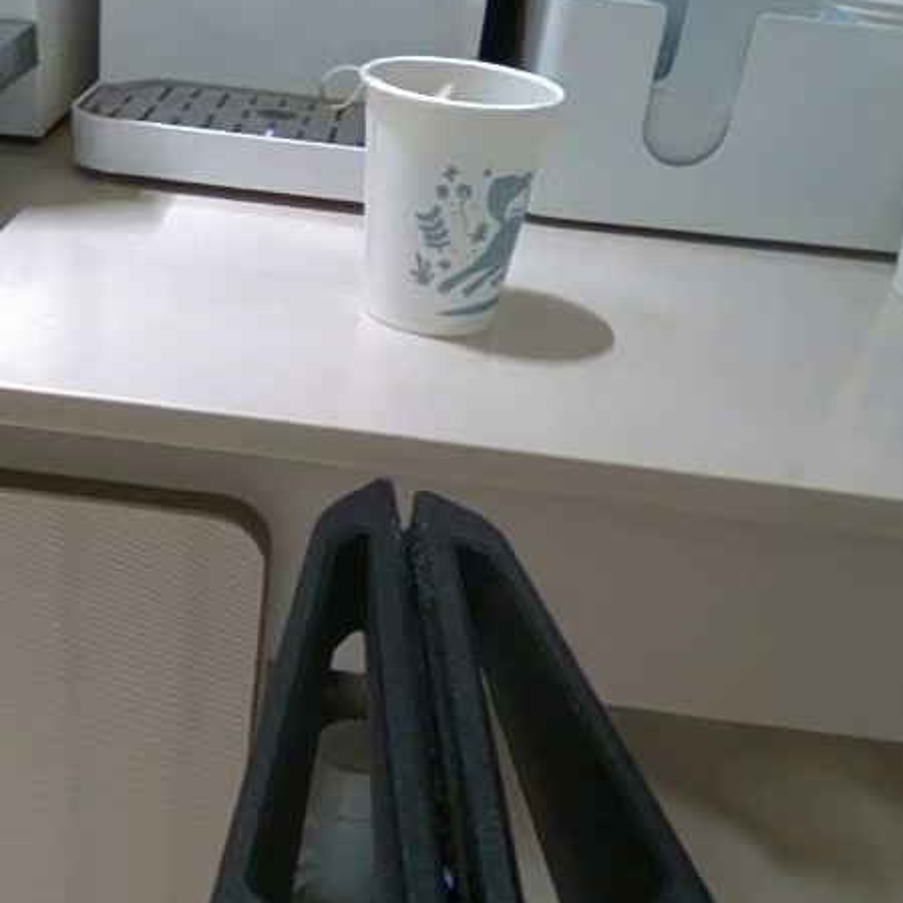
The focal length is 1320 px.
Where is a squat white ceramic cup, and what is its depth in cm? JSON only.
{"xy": [463, 115], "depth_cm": 45.6}
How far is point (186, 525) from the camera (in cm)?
45.6
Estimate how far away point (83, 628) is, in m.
0.486
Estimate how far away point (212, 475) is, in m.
0.457
